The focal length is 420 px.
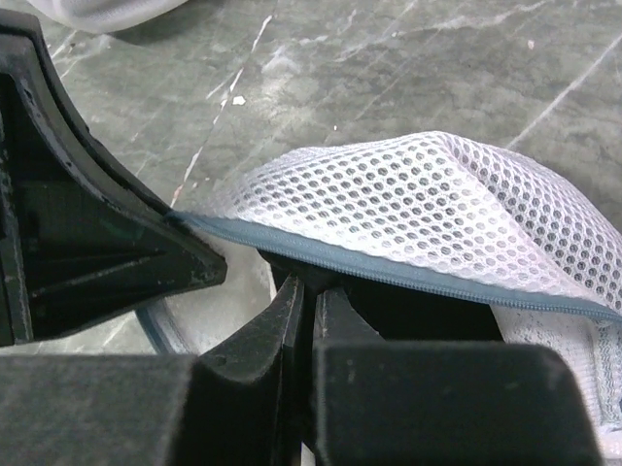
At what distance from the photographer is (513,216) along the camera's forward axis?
135mm

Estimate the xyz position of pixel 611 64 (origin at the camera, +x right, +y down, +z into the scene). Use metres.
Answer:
(0.165, -0.093, 0.220)

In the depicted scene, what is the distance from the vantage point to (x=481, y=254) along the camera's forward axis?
0.123m

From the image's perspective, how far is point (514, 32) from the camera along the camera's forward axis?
9.32 inches

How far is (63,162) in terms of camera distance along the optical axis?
123mm

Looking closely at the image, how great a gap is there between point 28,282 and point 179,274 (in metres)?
0.055

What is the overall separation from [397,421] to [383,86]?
0.245 metres

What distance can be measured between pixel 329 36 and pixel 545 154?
0.148 m

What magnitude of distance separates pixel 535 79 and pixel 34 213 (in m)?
0.246

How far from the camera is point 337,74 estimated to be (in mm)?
259

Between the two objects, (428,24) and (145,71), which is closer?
(428,24)

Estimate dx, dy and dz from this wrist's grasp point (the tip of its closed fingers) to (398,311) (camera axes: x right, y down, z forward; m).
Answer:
(0.030, 0.010, 0.002)

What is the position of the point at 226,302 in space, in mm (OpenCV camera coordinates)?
(-48, 40, 247)

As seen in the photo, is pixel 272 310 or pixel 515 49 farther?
pixel 515 49

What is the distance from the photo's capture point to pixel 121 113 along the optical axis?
0.292 meters

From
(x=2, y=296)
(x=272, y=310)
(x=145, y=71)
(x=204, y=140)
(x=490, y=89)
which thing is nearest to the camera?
(x=272, y=310)

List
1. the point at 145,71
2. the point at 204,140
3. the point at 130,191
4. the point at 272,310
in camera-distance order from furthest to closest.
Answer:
the point at 145,71, the point at 204,140, the point at 130,191, the point at 272,310

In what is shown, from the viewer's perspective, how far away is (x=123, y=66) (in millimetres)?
299

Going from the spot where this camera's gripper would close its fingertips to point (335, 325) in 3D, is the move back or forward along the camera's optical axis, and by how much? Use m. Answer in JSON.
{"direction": "back", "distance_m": 0.056}

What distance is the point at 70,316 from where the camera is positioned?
0.524 ft

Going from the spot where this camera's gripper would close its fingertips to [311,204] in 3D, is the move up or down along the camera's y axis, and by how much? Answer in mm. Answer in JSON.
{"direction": "up", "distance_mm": 27}

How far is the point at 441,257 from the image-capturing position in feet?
0.402

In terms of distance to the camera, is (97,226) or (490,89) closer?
(97,226)

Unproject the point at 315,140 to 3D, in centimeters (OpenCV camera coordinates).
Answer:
(0.3, -5.6, 25.4)

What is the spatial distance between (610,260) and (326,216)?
0.315ft

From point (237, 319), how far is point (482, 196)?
0.528ft

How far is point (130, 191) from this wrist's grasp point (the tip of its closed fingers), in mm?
77
